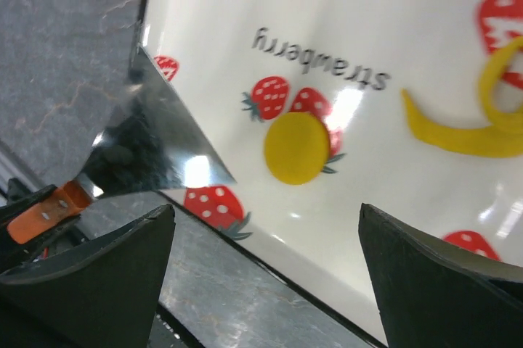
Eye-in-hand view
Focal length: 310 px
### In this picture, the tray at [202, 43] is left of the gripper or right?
left

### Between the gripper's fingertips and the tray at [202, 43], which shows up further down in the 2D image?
the gripper's fingertips

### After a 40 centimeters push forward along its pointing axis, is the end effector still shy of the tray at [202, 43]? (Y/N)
N

